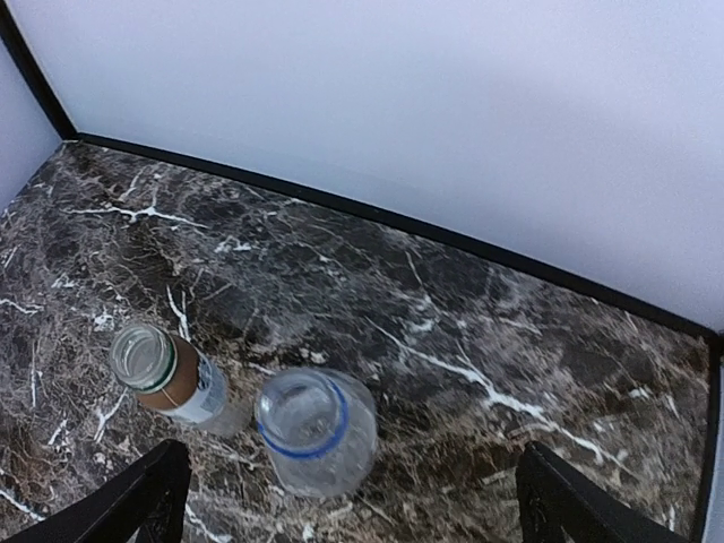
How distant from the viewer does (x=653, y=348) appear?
1.127ft

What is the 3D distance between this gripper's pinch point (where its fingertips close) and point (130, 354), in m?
0.166

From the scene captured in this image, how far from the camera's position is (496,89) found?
0.277m

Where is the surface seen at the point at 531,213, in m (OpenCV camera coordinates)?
(0.186, -0.061, 0.368)

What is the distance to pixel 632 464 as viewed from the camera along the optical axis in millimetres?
284

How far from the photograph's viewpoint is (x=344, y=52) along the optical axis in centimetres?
30.4

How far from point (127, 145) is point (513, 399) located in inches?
26.49

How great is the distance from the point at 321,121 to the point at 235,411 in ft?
0.967

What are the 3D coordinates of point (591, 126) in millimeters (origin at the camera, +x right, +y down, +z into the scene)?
(196, -119, 259)

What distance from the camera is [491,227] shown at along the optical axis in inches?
16.16

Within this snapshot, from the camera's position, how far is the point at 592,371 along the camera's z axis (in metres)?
0.338

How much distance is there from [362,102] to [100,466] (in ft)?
1.474

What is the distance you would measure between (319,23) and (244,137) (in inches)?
8.07

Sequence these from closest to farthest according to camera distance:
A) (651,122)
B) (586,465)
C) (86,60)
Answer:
1. (651,122)
2. (586,465)
3. (86,60)

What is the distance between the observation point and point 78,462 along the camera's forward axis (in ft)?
0.996

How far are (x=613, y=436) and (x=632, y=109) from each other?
0.303m

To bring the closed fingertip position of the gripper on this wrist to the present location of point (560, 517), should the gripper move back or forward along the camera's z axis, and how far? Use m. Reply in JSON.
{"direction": "back", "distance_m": 0.025}

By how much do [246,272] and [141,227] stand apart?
6.84 inches

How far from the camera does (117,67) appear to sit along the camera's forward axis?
0.423 meters

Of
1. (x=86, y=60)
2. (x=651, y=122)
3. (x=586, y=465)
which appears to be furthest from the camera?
(x=86, y=60)

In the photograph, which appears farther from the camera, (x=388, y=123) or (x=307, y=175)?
(x=307, y=175)

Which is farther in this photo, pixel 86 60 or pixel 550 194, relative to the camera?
pixel 86 60

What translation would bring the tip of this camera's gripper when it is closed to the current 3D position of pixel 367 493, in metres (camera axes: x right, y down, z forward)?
(0.013, 0.139, 0.203)

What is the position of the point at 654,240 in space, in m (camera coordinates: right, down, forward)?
(0.310, -0.033, 0.312)

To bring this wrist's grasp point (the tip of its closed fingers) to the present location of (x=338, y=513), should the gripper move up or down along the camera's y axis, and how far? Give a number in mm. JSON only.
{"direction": "down", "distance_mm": 154}

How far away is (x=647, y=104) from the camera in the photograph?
218 millimetres
